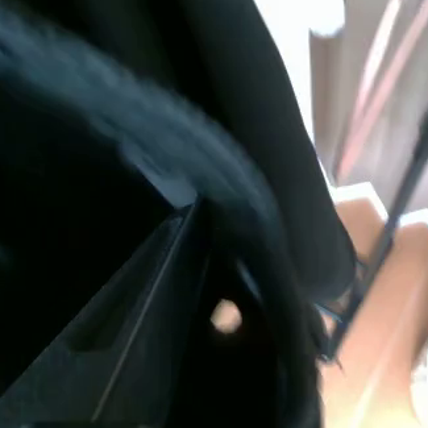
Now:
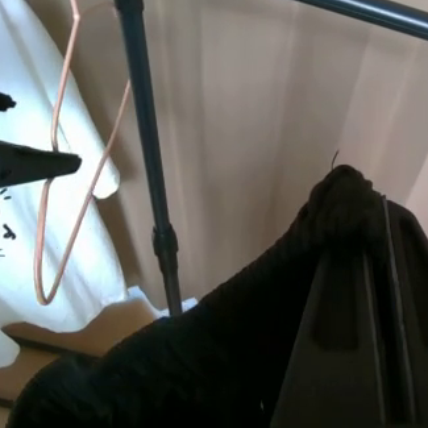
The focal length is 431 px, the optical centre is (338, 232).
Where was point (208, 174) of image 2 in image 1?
out of view
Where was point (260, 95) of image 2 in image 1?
out of view
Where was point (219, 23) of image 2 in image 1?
out of view
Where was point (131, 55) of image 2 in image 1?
out of view
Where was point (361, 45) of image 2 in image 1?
out of view
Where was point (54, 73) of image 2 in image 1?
out of view
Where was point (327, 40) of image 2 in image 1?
out of view
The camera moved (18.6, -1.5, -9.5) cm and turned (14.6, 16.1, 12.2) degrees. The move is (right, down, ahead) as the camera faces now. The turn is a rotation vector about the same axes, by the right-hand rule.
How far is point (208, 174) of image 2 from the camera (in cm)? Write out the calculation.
In image 1: out of view, so can't triangulate
Depth: about 88.1 cm
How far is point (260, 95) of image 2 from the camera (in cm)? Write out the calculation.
In image 1: out of view, so can't triangulate
Depth: about 71.8 cm
